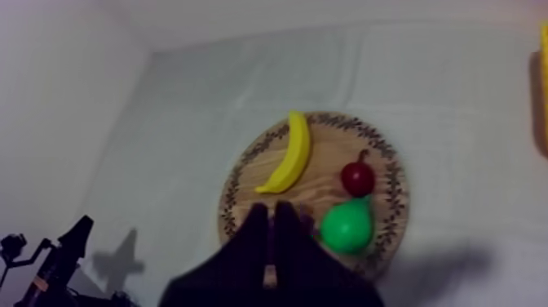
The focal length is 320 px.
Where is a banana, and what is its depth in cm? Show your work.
Location: (290, 154)
Endpoints: (273, 193), (306, 120)
Apparent span = sqrt((306 - 273)**2 + (193 - 120)**2) = 80 px
Actual span ~ 12.5 cm
Depth = focal length * actual span / apparent span = 320 * 12.5 / 80 = 50.0 cm
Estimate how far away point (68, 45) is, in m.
0.699
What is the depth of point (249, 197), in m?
0.524
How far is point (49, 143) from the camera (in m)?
0.691
